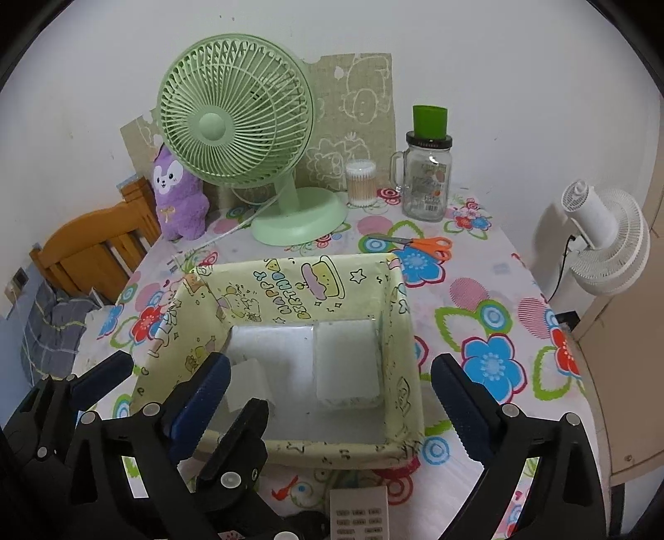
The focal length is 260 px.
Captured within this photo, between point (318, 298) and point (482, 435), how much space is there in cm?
18.9

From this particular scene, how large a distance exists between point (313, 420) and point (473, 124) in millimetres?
571

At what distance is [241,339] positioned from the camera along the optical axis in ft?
0.894

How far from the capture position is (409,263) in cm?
33.4

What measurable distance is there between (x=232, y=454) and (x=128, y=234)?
0.735 metres

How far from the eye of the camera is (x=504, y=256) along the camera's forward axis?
320 mm

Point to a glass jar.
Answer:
(427, 178)

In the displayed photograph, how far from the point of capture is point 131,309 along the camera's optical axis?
0.347 m

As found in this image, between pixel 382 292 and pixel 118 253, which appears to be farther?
pixel 118 253

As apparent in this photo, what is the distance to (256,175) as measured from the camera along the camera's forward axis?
0.299 m

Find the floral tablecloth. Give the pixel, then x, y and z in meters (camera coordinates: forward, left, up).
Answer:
(490, 315), at (0.258, -0.189, -0.036)

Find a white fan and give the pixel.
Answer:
(606,245)

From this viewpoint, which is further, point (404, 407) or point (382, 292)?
point (382, 292)

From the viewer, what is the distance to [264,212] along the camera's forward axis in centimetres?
44.2

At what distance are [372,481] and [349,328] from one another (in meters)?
0.141

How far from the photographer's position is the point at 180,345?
19.4 cm

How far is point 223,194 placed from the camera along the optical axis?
513 millimetres

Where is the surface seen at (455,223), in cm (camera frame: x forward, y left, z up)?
(38.6, -21.3, 10.3)

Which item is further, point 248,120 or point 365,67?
point 365,67

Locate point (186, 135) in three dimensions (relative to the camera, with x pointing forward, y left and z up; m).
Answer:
(0.241, 0.179, 0.186)
